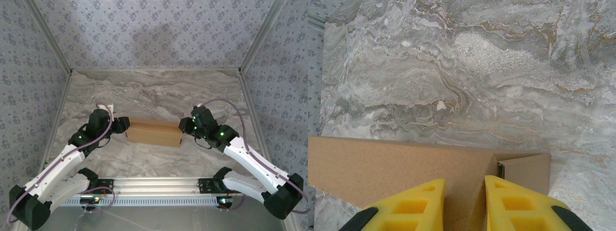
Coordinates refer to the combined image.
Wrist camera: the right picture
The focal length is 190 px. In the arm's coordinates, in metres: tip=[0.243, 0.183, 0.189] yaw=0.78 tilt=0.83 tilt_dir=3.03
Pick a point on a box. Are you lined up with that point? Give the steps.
Box: at (394, 168)
Going straight down, the gripper lands at: (464, 187)
Offset right in the image ≈ -0.059 m
Offset up in the image ≈ 0.006 m
Image right, in the arm's axes = (cos(yaw), sin(yaw)) = (cos(0.78), sin(0.78)) = (0.711, 0.703)
Image up, in the arm's axes = (-sin(yaw), cos(yaw)) = (-0.703, 0.711)
Move = offset right × image right + offset up × image up = -0.059 × (0.711, 0.703) + 0.006 × (-0.703, 0.711) = (-0.046, -0.037) m
Target = tip + move = (0.243, 0.183) + (-0.046, -0.037) = (0.197, 0.146) m
Length of the move = √((-0.046)² + (-0.037)²) = 0.059 m
Lined up (within 0.02 m)? 0.059 ≥ 0.02, so no
